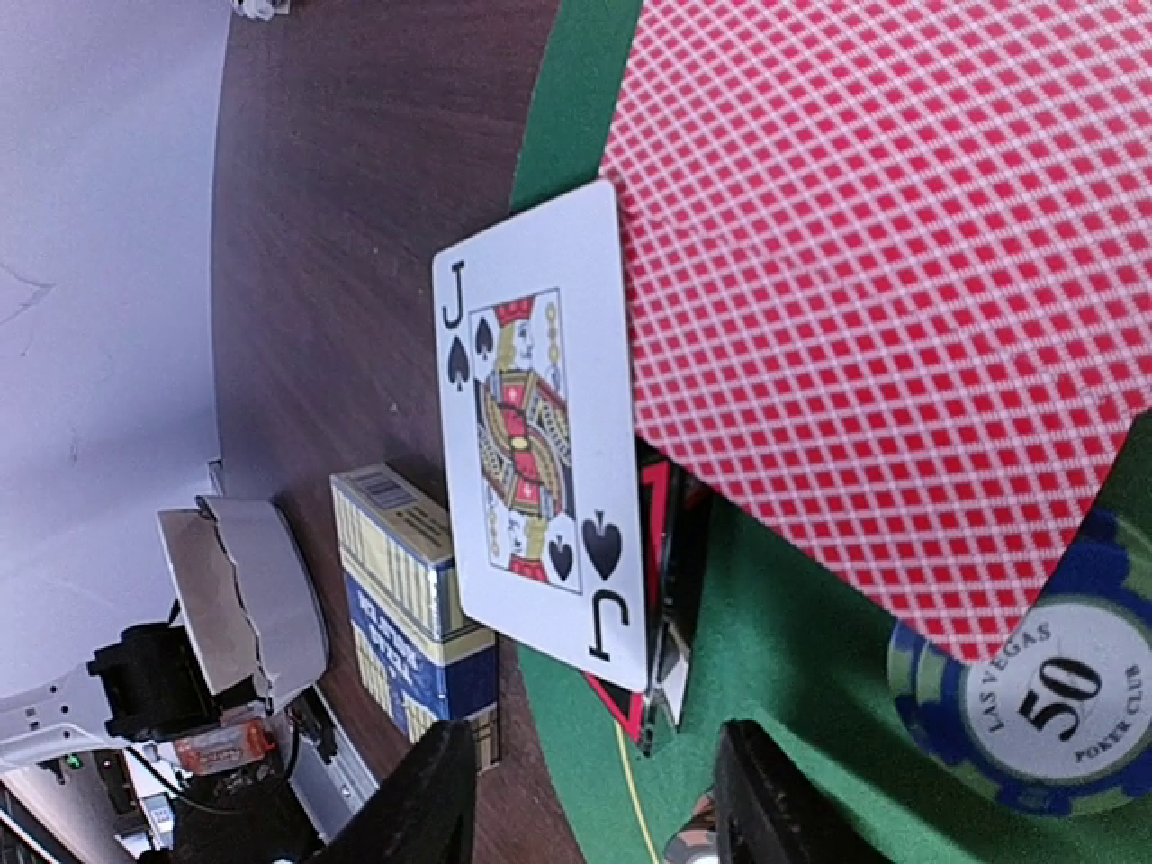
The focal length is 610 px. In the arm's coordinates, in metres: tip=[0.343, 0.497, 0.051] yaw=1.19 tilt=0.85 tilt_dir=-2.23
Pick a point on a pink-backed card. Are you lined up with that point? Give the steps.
Pink-backed card: at (886, 202)
Going straight down, the gripper lands at: (667, 708)
Error right in the picture ≈ 0.032 m
Error up in the picture ≈ 0.085 m
Picture right, in the arm's axes = (cos(yaw), sin(yaw)) = (cos(1.19), sin(1.19)) = (0.372, 0.928)
Picture up, in the arm's axes = (-sin(yaw), cos(yaw)) = (-0.928, 0.372)
Move = error right · picture right + error up · picture up = 0.032 · (0.372, 0.928) + 0.085 · (-0.928, 0.372) = (-0.067, 0.061) m
Goal = tip + move = (0.343, 0.497) + (-0.067, 0.061) = (0.276, 0.558) m
Distance to move = √((-0.067)² + 0.061²) = 0.091 m
Lined up (within 0.02 m)? 0.091 ≥ 0.02, so no
